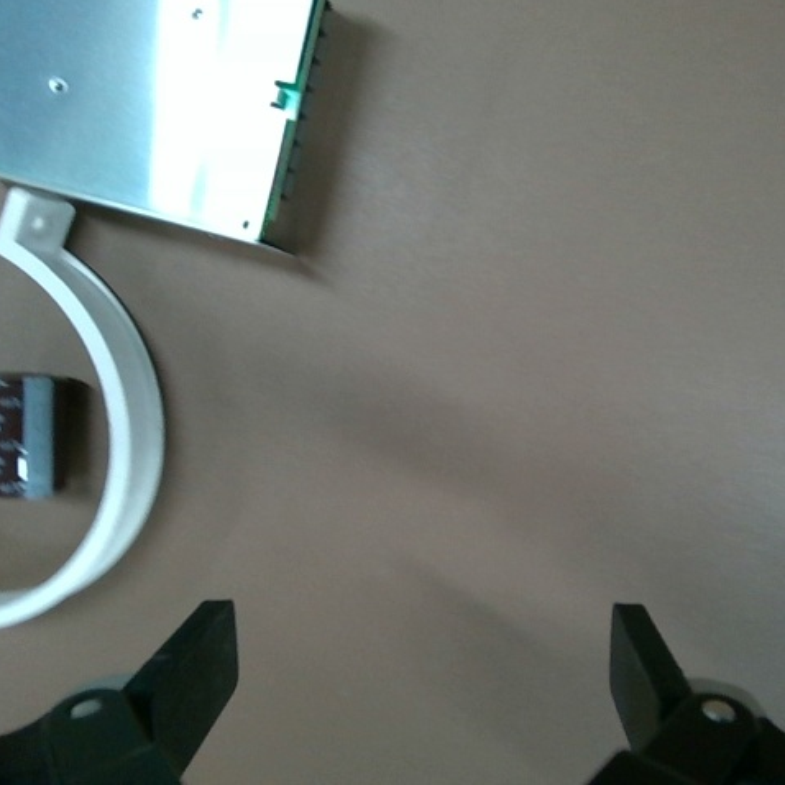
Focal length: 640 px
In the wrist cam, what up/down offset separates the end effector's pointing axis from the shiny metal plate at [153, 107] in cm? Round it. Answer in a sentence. Aligning the fingers with the shiny metal plate, as seen in the wrist camera, takes a vertical move of 15 centimetres up.
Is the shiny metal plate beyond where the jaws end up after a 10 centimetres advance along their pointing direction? Nope.
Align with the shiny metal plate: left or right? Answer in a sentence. With respect to the fingers, the shiny metal plate is located on the left.
